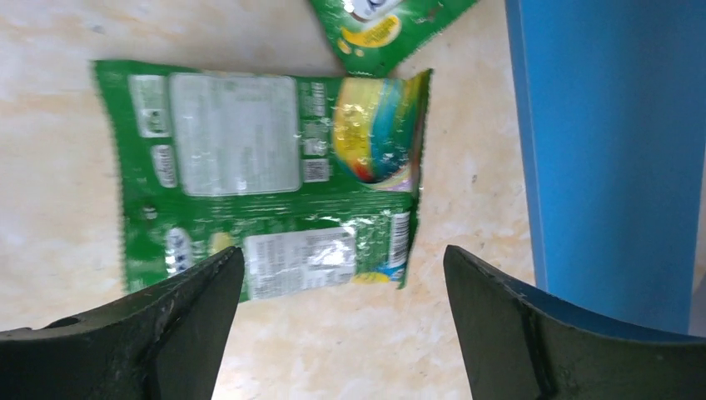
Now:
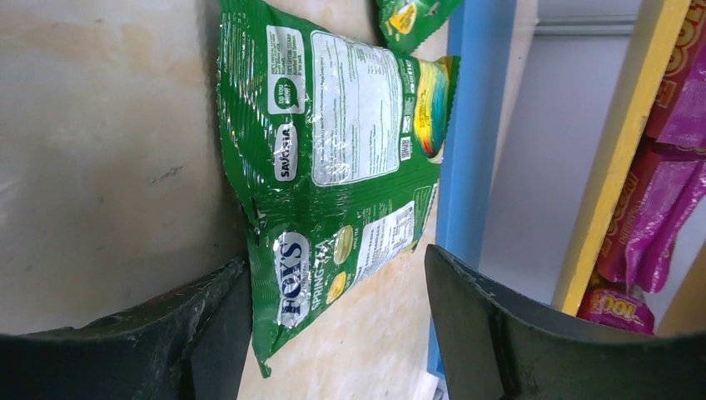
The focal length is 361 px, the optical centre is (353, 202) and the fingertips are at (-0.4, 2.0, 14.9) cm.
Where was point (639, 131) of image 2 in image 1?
out of view
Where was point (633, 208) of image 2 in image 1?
out of view
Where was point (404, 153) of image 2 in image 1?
[312, 175]
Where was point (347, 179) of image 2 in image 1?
[216, 192]
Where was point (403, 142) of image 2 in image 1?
[309, 163]
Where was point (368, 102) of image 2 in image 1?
[238, 127]
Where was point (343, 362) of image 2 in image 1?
[346, 364]
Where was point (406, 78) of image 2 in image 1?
[310, 101]
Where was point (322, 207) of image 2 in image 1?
[196, 212]
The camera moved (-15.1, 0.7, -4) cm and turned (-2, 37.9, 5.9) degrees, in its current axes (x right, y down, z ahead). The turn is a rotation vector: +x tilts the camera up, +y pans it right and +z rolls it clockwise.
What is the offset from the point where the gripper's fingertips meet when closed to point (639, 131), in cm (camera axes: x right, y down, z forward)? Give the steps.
In image 1: out of view, so can't triangulate
Depth by eye ≈ 24.9 cm
Right of the camera ≈ 20.1 cm
Down from the camera ≈ -5.0 cm
From the fingertips = (right, down, depth) - fingertips = (20.1, -5.0, 24.9) - (-0.4, 2.0, 14.9) = (20.5, -7.0, 10.0) cm
Is that point where the fingertips would close? no
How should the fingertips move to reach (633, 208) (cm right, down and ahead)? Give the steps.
In image 1: out of view, so can't triangulate
Depth by eye ≈ 28.4 cm
Right of the camera ≈ 22.4 cm
Down from the camera ≈ 0.5 cm
From the fingertips = (right, down, depth) - fingertips = (22.4, 0.5, 28.4) - (-0.4, 2.0, 14.9) = (22.8, -1.5, 13.5) cm
Is that point where the fingertips would close? no
